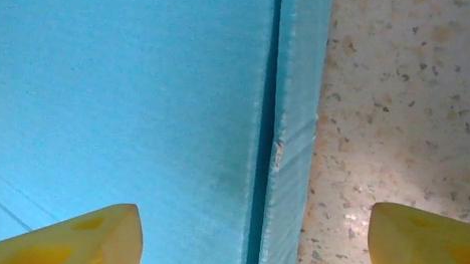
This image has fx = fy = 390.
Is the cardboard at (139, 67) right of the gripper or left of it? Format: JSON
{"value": "left"}

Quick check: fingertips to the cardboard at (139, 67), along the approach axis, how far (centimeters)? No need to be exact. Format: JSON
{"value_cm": 4}

